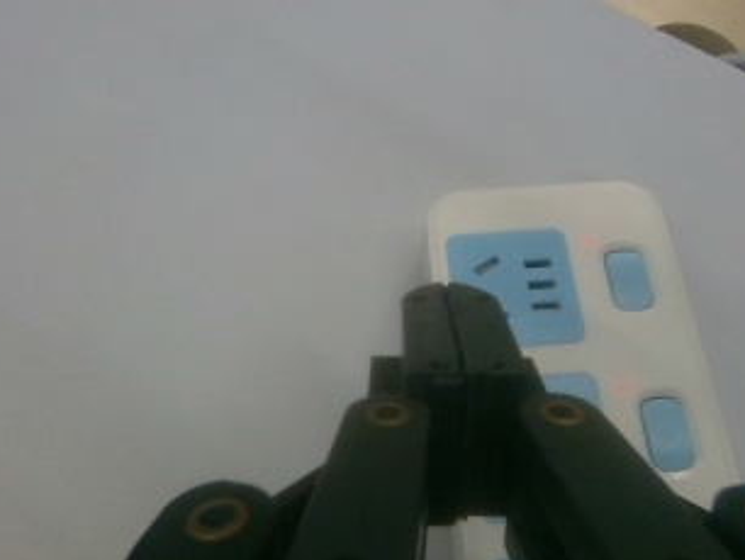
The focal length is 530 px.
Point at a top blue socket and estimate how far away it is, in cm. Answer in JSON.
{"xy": [514, 283], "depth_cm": 14.6}
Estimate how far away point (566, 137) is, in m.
0.199
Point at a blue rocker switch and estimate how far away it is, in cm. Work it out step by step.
Position in the image: (626, 278)
Endpoints: (622, 248), (635, 310)
Size in the image = sqrt((635 - 622)^2 + (310 - 248)^2) = 63 px
Actual size: about 1.8 cm
Distance = focal length * actual size / size in the image = 530 * 1.8 / 63 = 15.1 cm
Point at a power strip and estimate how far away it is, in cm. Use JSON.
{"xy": [566, 354], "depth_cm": 14.0}
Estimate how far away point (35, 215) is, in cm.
18.3
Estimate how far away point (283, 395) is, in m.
0.164
